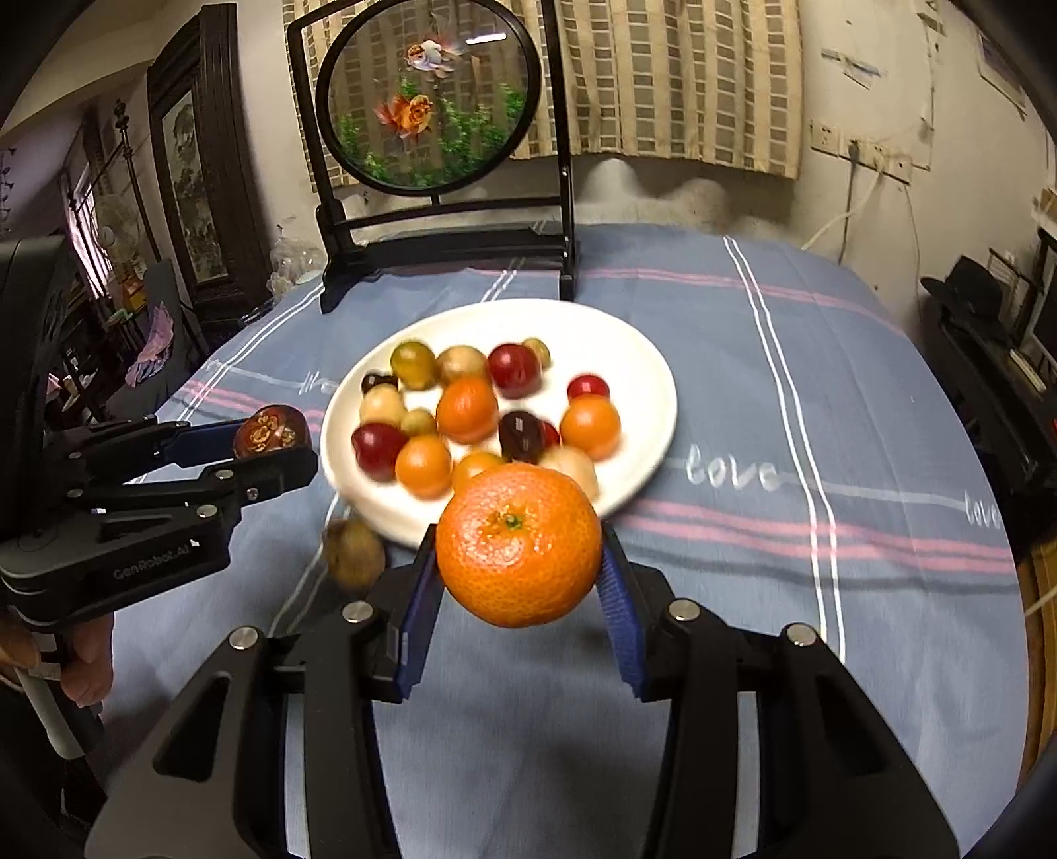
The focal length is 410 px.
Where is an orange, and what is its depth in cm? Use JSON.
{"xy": [519, 541], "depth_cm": 9.2}
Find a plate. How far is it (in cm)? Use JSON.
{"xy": [585, 338], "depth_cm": 34.1}
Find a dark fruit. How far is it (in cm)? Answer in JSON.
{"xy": [376, 443], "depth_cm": 24.9}
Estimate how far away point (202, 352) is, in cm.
161.7
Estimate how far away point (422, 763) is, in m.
0.141
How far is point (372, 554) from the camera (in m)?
0.202
